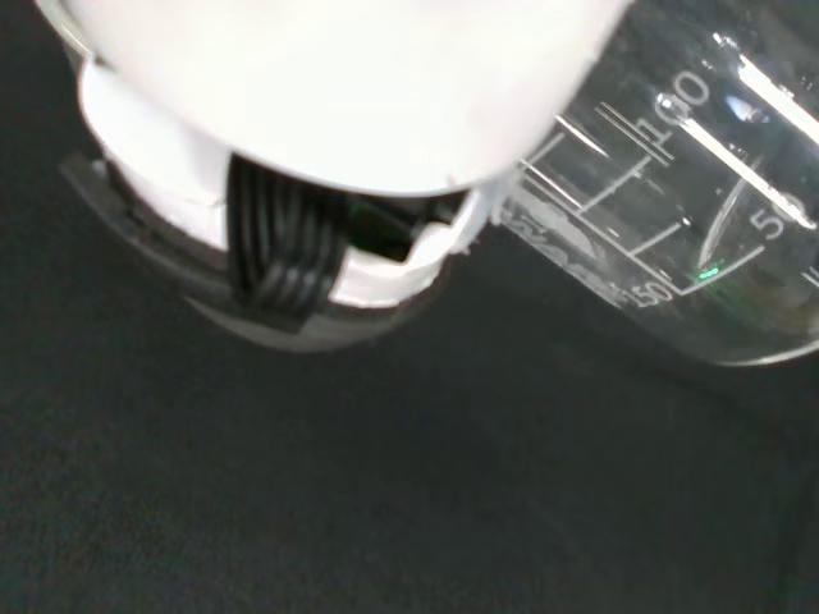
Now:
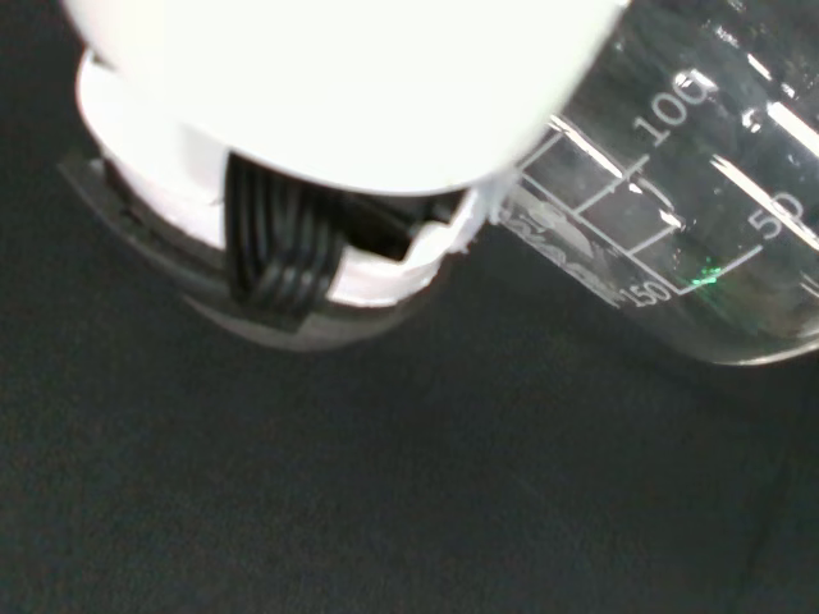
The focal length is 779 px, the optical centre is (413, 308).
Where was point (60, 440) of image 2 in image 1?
[34, 456]
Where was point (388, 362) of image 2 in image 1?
[381, 371]
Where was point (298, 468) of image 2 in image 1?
[287, 485]
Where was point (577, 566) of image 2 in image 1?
[591, 588]
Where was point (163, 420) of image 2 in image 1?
[142, 434]
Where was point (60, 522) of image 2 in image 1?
[34, 544]
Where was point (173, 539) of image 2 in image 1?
[154, 561]
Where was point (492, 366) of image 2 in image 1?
[491, 374]
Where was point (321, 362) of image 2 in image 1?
[310, 372]
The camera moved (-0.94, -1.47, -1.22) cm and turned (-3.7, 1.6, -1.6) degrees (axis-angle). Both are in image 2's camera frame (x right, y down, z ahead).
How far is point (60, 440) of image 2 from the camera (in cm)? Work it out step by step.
Match in image 1: (34, 456)
Lens distortion: small
Without the rotation = (34, 456) rotated by (3.7, -1.6, 1.6) degrees = (7, 395)
Shift in x = 7 - 60 = -53 px
Pixels from centre = 7 - 413 = -406 px
Depth = (focal length × move right - pixels from centre × move ahead) / shift = (779 × (-0.94) - (-406) × (-1.22)) / (-53) = (-732.26 - 495.32) / (-53) = -1227.58 / (-53) = 23.2 cm
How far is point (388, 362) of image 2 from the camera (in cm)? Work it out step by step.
Match in image 1: (381, 371)
Lens distortion: small
Without the rotation = (381, 371) rotated by (3.7, -1.6, 1.6) degrees = (358, 319)
Shift in y = 319 - 362 = -43 px
Pixels from centre = 319 - 308 = 11 px
Depth = (focal length × move down - pixels from centre × move ahead) / shift = (779 × (-1.47) - 11 × (-1.22)) / (-43) = (-1145.13 - (-13.42)) / (-43) = -1131.71 / (-43) = 26.3 cm
